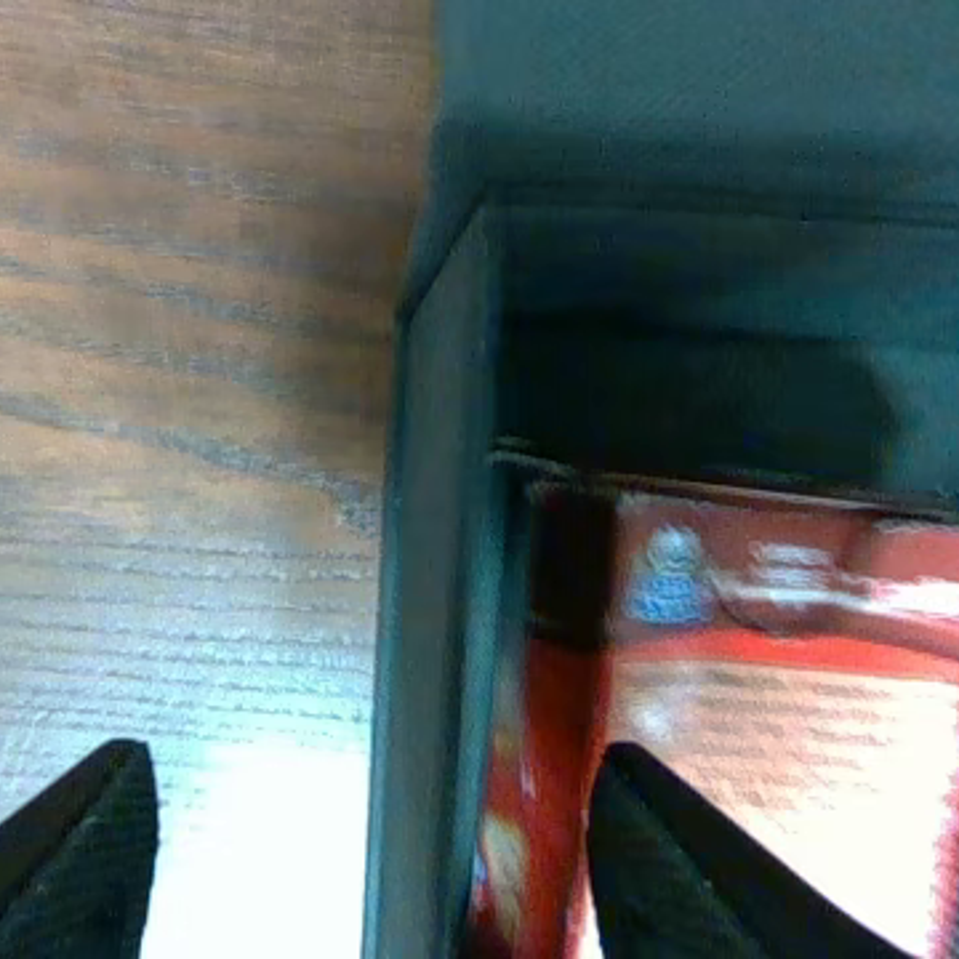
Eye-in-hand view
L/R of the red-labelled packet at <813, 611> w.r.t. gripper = right
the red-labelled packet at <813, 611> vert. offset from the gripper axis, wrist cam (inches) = up: 0.2
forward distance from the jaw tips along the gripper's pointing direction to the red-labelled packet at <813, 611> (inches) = 1.0
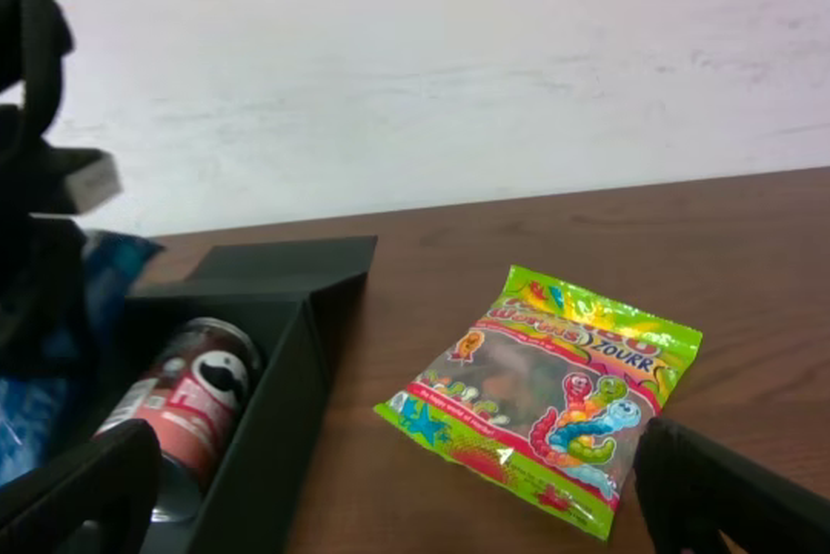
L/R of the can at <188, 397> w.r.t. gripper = left
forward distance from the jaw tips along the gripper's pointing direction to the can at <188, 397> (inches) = 5.6
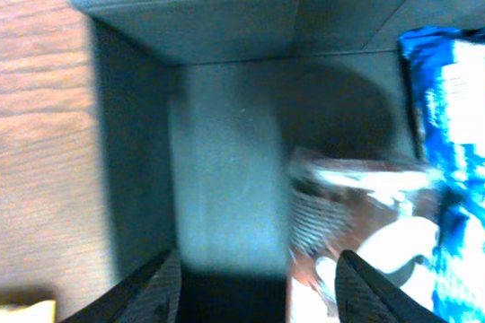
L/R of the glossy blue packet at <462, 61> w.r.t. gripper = right
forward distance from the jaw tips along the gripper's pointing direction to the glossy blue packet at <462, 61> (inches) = 2.5
